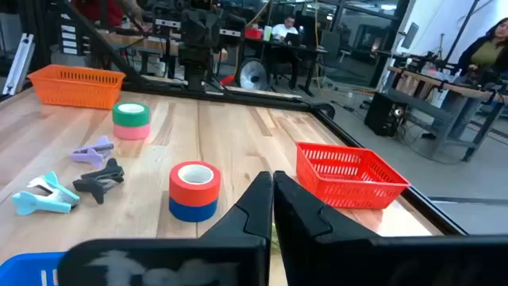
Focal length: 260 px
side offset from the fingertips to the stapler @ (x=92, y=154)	23.6cm to the left
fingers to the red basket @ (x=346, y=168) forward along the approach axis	33.2cm
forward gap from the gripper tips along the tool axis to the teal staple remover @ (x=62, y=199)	15.3cm
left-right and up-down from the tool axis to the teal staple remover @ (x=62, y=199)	22.6cm to the left and 10.7cm down
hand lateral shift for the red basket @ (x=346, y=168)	16.1cm to the right
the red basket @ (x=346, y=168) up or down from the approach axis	down
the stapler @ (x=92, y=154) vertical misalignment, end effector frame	8.7cm down
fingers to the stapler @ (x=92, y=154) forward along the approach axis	23.7cm
